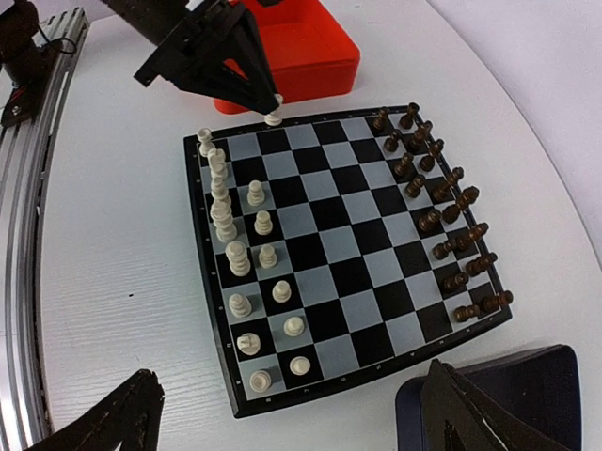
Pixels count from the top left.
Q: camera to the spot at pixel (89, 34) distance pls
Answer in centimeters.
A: 43.8 cm.
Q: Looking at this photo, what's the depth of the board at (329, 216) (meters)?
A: 0.301 m.
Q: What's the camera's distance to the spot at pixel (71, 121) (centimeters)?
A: 35.0 cm.
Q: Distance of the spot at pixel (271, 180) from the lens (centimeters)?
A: 31.3 cm.
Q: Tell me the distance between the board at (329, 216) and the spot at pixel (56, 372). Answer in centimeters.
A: 30.9 cm.
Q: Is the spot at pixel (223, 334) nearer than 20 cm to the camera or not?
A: No.
